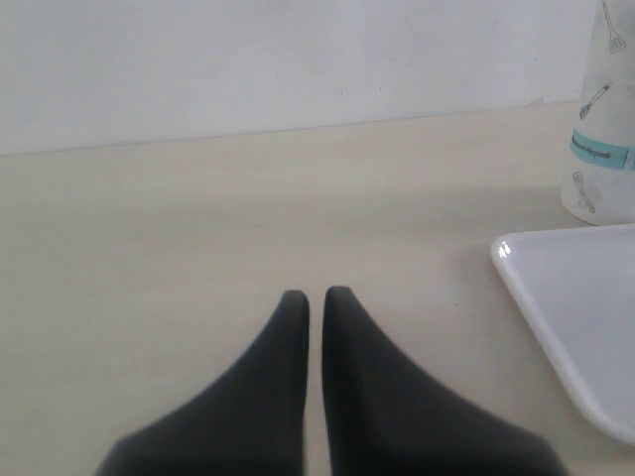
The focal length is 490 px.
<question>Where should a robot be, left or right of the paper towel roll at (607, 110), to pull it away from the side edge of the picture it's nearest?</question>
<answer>Left.</answer>
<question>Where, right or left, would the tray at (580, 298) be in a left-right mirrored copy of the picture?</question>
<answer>Left.</answer>
